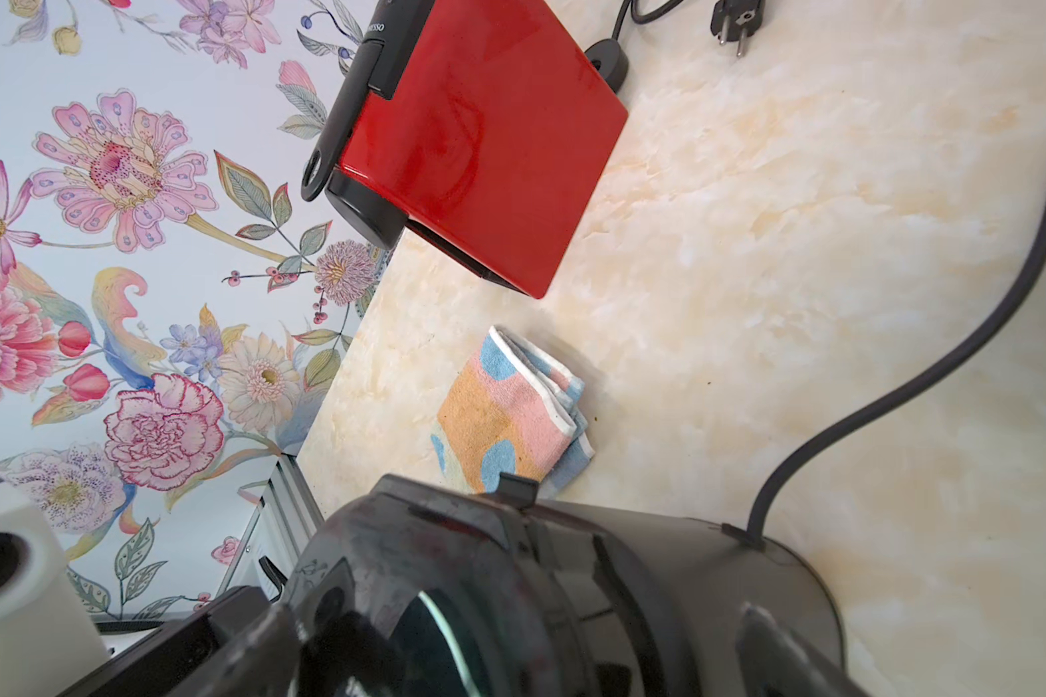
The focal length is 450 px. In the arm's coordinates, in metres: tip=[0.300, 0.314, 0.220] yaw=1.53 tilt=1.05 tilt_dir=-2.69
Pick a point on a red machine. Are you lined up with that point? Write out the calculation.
Red machine: pixel (487, 151)
Going straight down, the gripper lands at: (520, 636)
Offset right in the picture ≈ -0.111 m
Offset up in the picture ≈ 0.298 m
Picture right, in the arm's axes = (cos(yaw), sin(yaw)) = (cos(1.53), sin(1.53)) = (0.041, 0.999)
Picture up, in the arm's axes = (-sin(yaw), cos(yaw)) = (-0.999, 0.041)
Move = offset right × picture right + offset up × picture up = -0.111 × (0.041, 0.999) + 0.298 × (-0.999, 0.041) = (-0.302, -0.099) m
Target = tip + move = (0.300, 0.314) + (-0.302, -0.099) = (-0.002, 0.215) m
Distance to move = √((-0.302)² + (-0.099)²) = 0.318 m
Lined up (within 0.02 m)? 0.318 ≥ 0.02, so no
